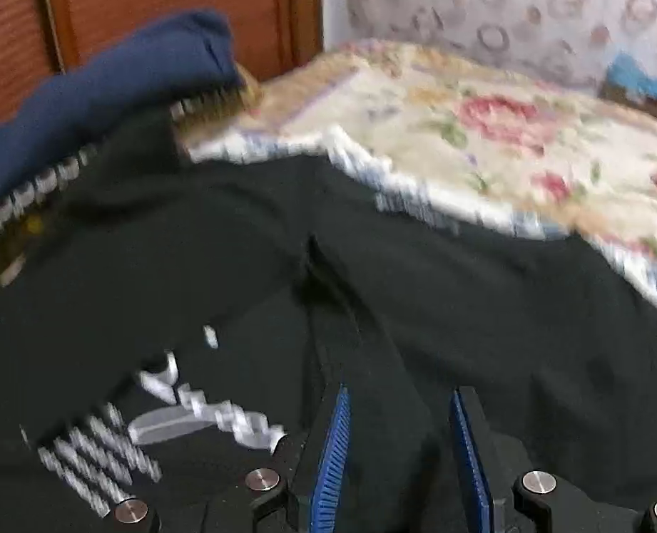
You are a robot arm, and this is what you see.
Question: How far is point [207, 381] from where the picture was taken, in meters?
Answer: Approximately 0.20 m.

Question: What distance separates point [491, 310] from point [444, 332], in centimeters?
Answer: Approximately 3 cm.

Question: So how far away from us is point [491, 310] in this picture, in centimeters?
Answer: Approximately 21 cm.

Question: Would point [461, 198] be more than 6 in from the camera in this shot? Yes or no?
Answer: Yes.

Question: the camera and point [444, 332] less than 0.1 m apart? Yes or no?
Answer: No.

